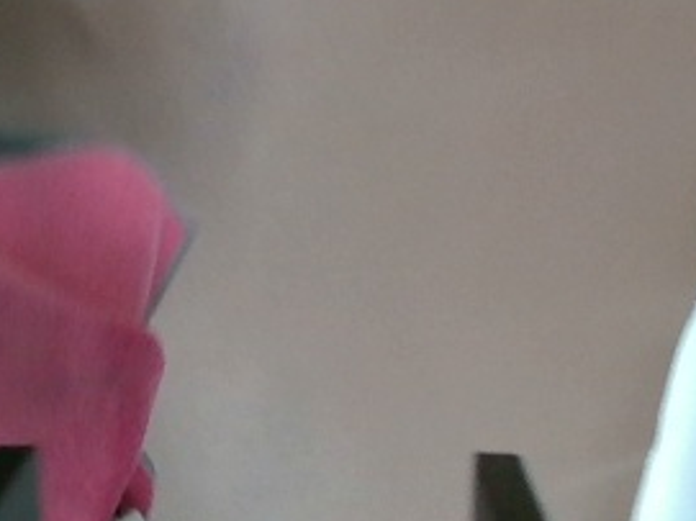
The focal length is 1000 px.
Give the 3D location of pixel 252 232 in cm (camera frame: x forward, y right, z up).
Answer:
(54.4, -5.2, 1.6)

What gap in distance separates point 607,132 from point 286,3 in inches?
9.38

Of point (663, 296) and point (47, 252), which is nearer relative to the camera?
point (47, 252)

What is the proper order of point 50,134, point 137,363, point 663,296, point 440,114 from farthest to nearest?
point 663,296, point 440,114, point 50,134, point 137,363

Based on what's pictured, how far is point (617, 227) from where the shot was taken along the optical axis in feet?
2.188

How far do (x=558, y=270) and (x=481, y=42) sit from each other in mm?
209

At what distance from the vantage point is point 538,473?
841mm

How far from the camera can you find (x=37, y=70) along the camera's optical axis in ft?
1.413

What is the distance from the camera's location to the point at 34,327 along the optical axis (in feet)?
0.969

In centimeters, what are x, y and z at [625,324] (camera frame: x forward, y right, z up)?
(74.5, 20.3, -4.5)

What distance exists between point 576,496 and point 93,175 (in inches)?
26.89

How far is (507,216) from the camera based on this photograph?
616mm

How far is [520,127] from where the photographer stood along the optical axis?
0.569 meters

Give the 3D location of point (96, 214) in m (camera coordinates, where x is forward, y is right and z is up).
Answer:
(0.308, -0.078, 0.015)

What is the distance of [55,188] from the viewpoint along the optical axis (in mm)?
308

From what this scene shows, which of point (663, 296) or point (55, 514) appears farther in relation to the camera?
point (663, 296)

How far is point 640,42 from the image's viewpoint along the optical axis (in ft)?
1.841

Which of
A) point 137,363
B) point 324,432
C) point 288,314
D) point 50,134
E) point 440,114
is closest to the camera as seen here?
point 137,363

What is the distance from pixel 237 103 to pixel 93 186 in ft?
0.601

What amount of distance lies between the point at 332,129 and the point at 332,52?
0.156 ft

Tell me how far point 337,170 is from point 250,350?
0.135 meters

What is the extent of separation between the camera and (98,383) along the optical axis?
29.6cm
